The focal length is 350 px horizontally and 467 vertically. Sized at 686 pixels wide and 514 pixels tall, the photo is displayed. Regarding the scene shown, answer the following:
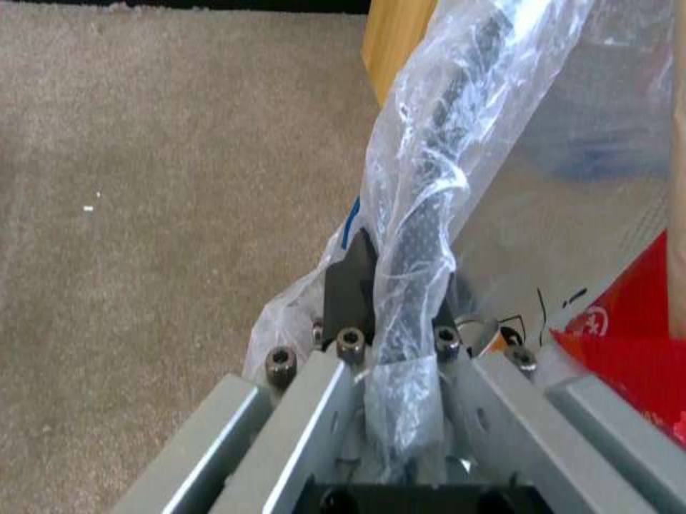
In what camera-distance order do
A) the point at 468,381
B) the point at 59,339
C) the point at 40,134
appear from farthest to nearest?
the point at 40,134
the point at 59,339
the point at 468,381

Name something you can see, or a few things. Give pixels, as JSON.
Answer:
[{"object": "crinkly plastic bag", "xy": [421, 164]}]

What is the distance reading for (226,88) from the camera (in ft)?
2.118

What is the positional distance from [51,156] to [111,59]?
189mm

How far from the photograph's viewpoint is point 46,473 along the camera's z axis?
34.9cm

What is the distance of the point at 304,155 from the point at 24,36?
19.92 inches

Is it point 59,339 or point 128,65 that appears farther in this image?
point 128,65

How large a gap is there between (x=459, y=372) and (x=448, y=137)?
53 mm

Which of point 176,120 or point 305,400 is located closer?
point 305,400

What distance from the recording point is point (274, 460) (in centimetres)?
6.5

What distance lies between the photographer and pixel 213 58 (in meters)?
0.673

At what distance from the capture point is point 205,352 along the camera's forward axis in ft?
1.420

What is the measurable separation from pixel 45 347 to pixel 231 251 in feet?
0.748

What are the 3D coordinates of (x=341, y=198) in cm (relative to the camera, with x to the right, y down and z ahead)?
(0.2, -7.6, 59.1)

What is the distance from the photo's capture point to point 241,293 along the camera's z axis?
1.565 ft

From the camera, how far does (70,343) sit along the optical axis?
0.405 m

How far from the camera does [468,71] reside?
4.28 inches

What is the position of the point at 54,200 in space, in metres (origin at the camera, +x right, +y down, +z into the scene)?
(-0.397, -0.061, 0.478)
